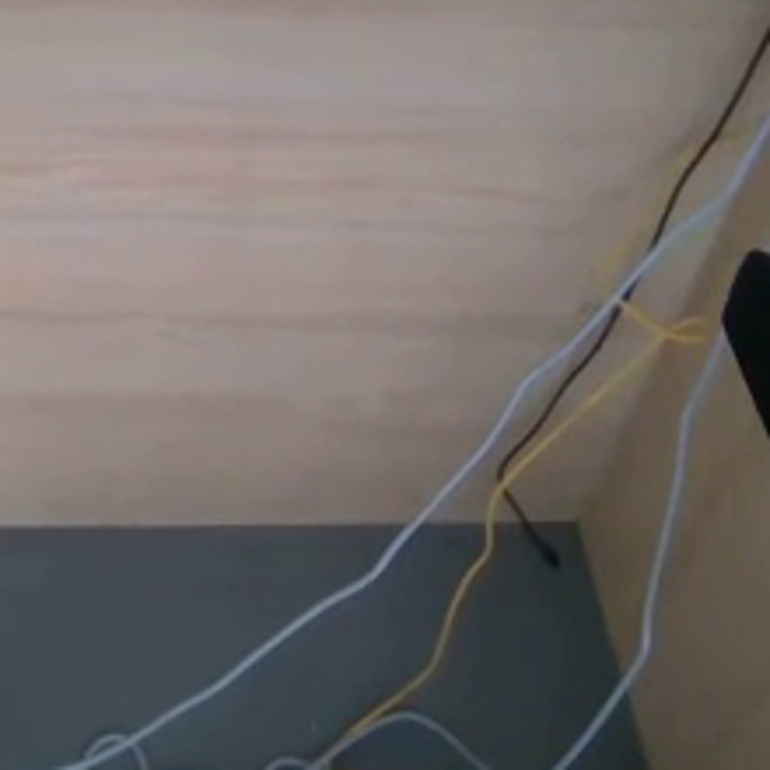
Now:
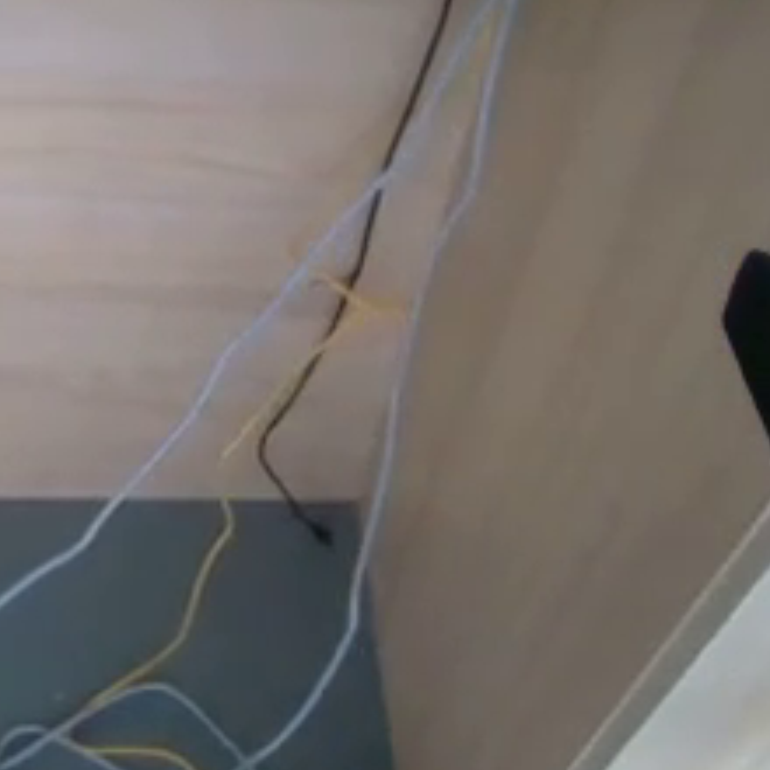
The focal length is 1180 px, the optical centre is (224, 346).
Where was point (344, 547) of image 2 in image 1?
[573, 570]
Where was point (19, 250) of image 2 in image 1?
[293, 281]
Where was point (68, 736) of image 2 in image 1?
[329, 769]
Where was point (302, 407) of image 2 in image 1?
[547, 430]
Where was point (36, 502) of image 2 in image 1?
[261, 529]
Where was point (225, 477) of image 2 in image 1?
[454, 500]
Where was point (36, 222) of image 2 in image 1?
[316, 253]
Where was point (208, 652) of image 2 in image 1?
[457, 679]
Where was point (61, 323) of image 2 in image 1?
[320, 352]
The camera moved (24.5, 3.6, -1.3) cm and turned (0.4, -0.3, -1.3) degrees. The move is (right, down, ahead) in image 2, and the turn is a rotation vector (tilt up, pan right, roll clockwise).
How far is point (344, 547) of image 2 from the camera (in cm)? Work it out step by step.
Match in image 1: (573, 570)
Lens distortion: small
Corrected for the turn = (573, 570) rotated by (-0.4, 0.3, 1.3) degrees = (575, 587)
Disparity in x = 575 - 344 = 231 px
Pixels from centre = 575 - 224 = 351 px
Depth = (focal length × move right - pixels from centre × move ahead) / disparity = (1180 × 24.5 - 351 × (-1.3)) / 231 = (28910 - (-456.3)) / 231 = 29366.3 / 231 = 127.1 cm
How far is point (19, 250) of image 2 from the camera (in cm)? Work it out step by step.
Match in image 1: (293, 281)
Lens distortion: small
Corrected for the turn = (293, 281) rotated by (-0.4, 0.3, 1.3) degrees = (301, 291)
Disparity in x = 301 - 19 = 282 px
Pixels from centre = 301 - 224 = 77 px
Depth = (focal length × move right - pixels from centre × move ahead) / disparity = (1180 × 24.5 - 77 × (-1.3)) / 282 = (28910 - (-100.1)) / 282 = 29010.1 / 282 = 102.9 cm
